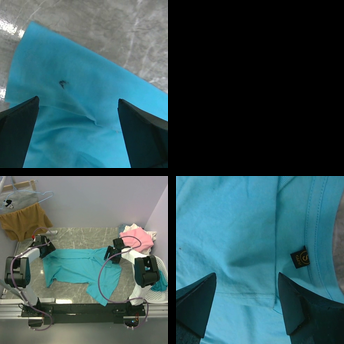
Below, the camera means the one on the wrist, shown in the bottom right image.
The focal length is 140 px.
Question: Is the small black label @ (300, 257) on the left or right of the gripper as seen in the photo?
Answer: right

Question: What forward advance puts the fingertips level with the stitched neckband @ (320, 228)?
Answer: 1.7 cm

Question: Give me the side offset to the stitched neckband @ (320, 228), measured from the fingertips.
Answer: right 6.6 cm

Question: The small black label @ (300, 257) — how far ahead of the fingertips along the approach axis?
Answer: 0.7 cm

